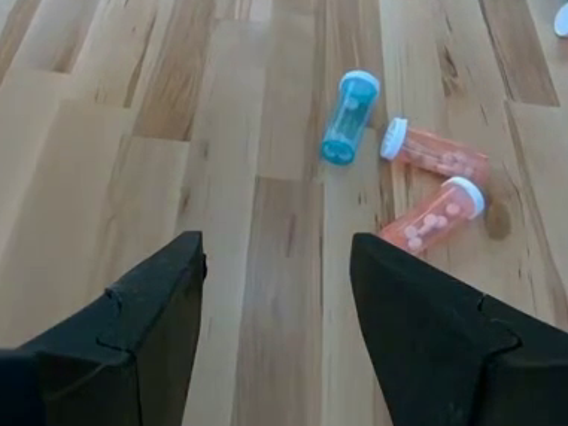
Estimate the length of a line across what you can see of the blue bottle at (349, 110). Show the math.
Actual size ≈ 6.6 cm
Opposite edges: (330, 162), (365, 71)
Apparent size = √((365 − 330)² + (162 − 71)²) = 97 px
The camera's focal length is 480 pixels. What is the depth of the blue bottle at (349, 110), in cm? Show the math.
Distance = focal length × actual size ÷ apparent size = 480 × 6.6 ÷ 97 = 32.7 cm
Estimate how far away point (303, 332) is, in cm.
25.9
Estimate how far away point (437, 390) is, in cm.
7.2
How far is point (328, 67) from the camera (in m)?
0.357
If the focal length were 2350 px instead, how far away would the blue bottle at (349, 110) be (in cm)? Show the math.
Distance = focal length × actual size ÷ apparent size = 2350 × 6.6 ÷ 97 = 159.9 cm
